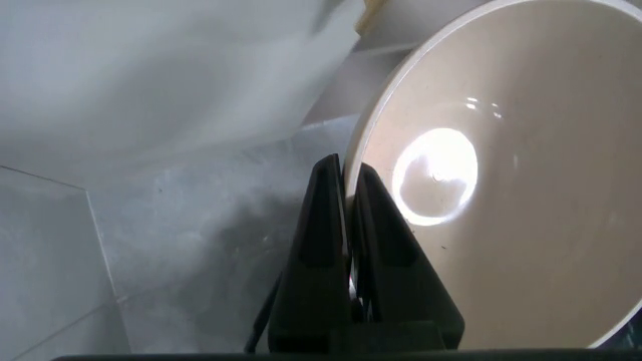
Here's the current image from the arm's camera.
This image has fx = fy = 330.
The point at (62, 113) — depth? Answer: 10.5 inches
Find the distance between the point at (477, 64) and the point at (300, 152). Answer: 26.9 inches
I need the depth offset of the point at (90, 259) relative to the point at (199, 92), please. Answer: 11.6 inches
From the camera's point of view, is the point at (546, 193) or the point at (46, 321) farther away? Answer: the point at (46, 321)
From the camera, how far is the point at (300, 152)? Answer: 32.0 inches
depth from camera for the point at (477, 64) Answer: 5.5 inches
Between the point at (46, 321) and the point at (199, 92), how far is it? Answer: 15.9 inches
